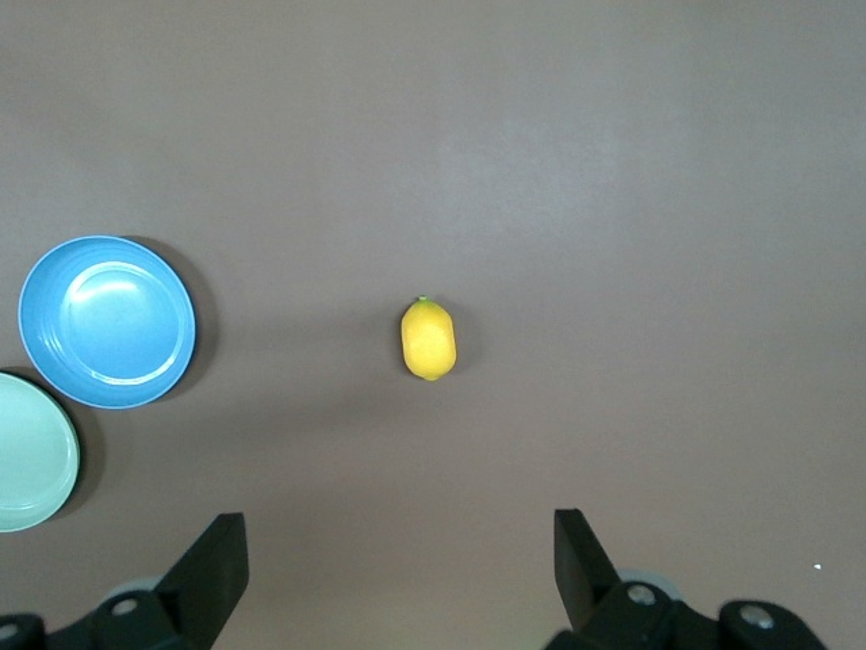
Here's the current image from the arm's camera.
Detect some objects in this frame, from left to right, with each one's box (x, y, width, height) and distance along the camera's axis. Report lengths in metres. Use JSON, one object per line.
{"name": "mint green plate", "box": [0, 372, 80, 160], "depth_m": 0.625}
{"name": "blue plate", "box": [19, 236, 176, 173], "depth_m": 0.598}
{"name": "yellow lemon", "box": [401, 295, 55, 86], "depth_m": 0.546}

